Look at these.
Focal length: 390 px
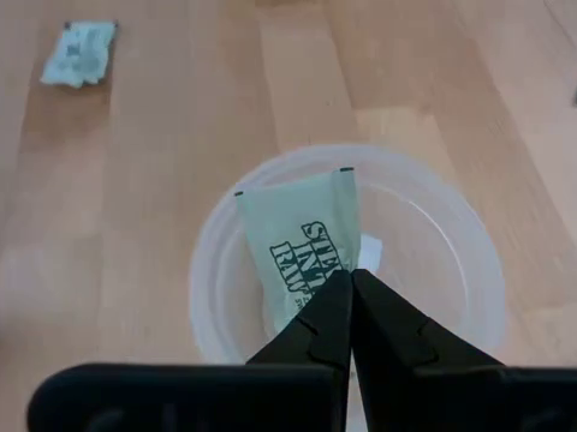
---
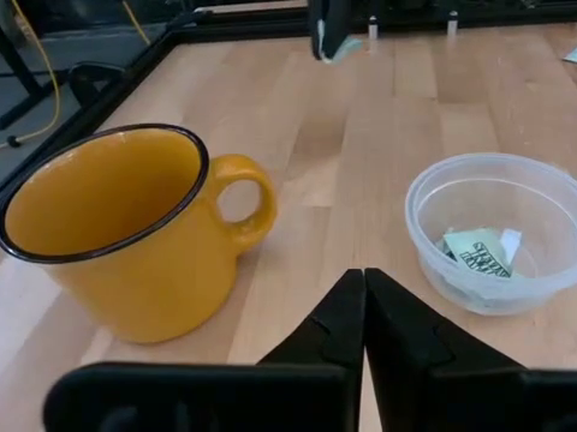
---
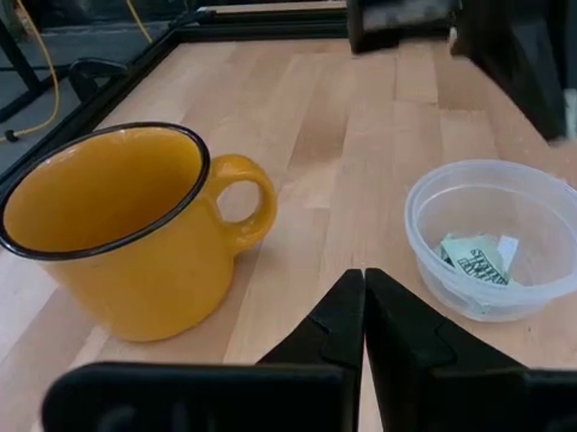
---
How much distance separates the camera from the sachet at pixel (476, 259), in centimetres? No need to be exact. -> 25 centimeters
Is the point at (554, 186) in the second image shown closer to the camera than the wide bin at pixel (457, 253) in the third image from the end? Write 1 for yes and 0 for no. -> 0
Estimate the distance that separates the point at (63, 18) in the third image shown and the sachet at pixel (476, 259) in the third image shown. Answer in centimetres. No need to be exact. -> 383 centimeters
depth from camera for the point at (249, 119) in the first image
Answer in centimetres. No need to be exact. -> 23 centimeters
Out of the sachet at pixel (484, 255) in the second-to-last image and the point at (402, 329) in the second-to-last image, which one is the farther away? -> the sachet at pixel (484, 255) in the second-to-last image
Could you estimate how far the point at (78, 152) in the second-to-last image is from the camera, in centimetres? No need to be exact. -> 25 centimeters
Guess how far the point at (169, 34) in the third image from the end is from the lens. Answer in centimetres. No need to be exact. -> 26 centimeters
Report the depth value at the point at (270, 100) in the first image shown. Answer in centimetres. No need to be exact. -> 23 centimeters
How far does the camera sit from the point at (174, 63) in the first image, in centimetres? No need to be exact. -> 25 centimeters
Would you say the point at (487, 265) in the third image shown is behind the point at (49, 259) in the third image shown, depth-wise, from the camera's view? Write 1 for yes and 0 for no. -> 1
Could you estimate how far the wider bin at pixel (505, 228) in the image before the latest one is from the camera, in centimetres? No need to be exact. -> 26 centimeters
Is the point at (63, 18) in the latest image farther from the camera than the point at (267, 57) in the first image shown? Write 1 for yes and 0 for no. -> 1
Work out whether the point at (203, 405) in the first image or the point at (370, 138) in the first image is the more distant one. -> the point at (370, 138) in the first image
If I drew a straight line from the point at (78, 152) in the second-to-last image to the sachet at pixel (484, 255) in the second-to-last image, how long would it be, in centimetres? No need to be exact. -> 27 centimeters
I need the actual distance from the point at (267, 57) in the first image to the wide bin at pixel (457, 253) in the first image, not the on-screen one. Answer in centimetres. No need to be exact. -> 18 centimeters
